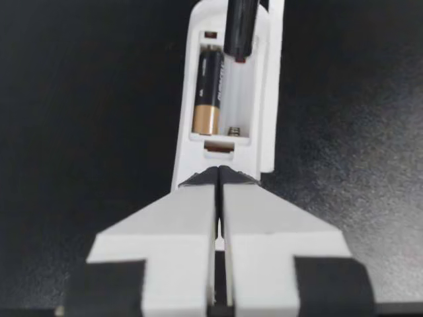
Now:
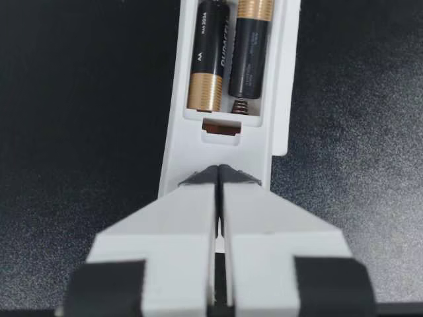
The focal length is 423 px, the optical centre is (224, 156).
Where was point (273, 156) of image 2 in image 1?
[261, 173]
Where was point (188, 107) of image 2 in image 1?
[192, 131]
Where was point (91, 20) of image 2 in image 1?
[116, 67]
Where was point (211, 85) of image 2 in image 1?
[211, 114]
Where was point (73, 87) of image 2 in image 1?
[101, 119]
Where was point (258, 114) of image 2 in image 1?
[248, 136]
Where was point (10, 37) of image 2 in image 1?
[52, 82]
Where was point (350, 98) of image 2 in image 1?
[324, 125]
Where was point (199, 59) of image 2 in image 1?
[200, 95]
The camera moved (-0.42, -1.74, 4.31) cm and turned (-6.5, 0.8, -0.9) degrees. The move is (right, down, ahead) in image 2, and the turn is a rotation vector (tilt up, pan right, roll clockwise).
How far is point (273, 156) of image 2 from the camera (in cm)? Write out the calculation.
Same point in image 1: (261, 173)
Lens distortion: small
With the camera's turn undone = (261, 173) rotated by (6.5, -0.8, 0.9) degrees = (255, 125)
Disparity in y = 125 - 156 = -31 px
Pixels from centre = 125 - 156 = -31 px
Depth = (focal length × move down - pixels from centre × move ahead) / disparity = (423 × (-1.74) - (-31) × 4.31) / (-31) = (-736.02 - (-133.61)) / (-31) = -602.41 / (-31) = 19.4 cm
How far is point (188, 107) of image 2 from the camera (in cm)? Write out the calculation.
Same point in image 1: (192, 131)
Lens distortion: small
With the camera's turn undone = (192, 131) rotated by (6.5, -0.8, 0.9) degrees = (186, 82)
Disparity in y = 82 - 107 = -25 px
Pixels from centre = 82 - 156 = -74 px
Depth = (focal length × move down - pixels from centre × move ahead) / disparity = (423 × (-1.74) - (-74) × 4.31) / (-25) = (-736.02 - (-318.94)) / (-25) = -417.08 / (-25) = 16.7 cm
